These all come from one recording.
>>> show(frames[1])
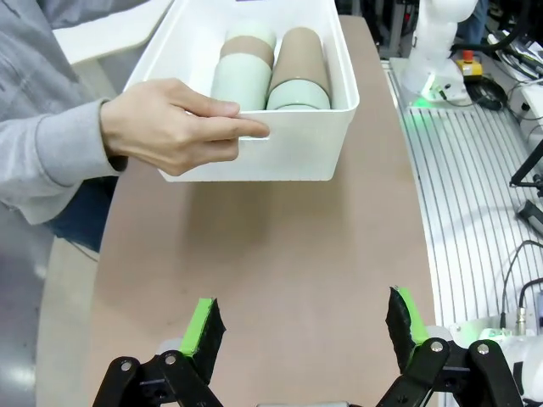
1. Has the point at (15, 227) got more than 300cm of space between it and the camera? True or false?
false
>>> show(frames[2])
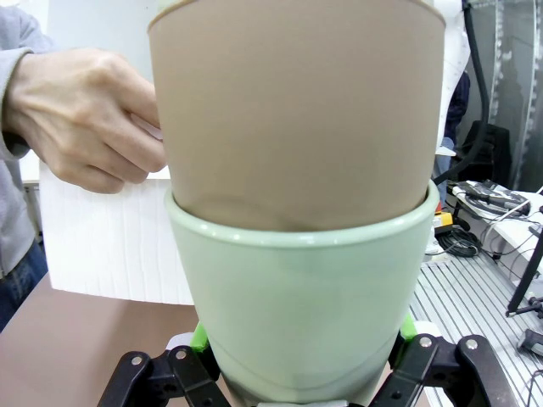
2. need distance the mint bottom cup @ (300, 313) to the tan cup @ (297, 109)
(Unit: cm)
approximately 4.6cm
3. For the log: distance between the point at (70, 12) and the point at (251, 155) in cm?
approximately 229.2cm
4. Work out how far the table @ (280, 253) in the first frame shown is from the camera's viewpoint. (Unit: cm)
approximately 50.3cm
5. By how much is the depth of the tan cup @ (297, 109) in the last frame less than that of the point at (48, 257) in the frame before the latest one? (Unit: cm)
150.6cm
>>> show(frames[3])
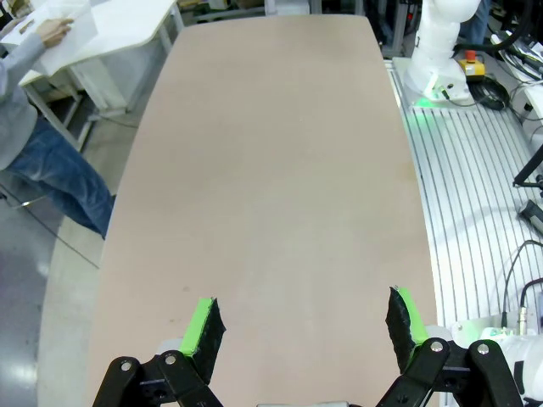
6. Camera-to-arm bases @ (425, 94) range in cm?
approximately 78.6cm
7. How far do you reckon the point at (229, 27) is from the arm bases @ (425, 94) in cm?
approximately 63.4cm
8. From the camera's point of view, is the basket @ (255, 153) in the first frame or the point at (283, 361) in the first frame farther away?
the point at (283, 361) in the first frame
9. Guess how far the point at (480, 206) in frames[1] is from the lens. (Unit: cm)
approximately 64.8cm
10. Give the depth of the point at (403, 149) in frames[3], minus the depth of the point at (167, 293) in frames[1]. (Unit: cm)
8.4cm
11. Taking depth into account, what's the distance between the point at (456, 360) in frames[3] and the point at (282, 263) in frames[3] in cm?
approximately 41.2cm
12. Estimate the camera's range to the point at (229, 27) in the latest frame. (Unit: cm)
approximately 82.5cm
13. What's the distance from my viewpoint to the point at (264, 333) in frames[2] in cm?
approximately 7.6cm
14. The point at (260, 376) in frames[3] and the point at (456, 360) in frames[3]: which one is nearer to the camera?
the point at (456, 360) in frames[3]
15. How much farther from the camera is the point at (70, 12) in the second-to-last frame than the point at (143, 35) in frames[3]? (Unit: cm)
44.3cm
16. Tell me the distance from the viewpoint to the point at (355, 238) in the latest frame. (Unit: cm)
approximately 50.3cm
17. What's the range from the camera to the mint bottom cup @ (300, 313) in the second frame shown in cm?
approximately 7.1cm
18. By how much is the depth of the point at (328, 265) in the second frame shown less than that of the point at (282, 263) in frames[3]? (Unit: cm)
43.2cm
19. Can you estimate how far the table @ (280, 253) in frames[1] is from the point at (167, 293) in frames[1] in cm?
approximately 20.5cm
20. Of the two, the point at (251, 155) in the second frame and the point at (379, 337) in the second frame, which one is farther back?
the point at (379, 337) in the second frame
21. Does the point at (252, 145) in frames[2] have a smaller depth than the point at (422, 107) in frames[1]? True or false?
true
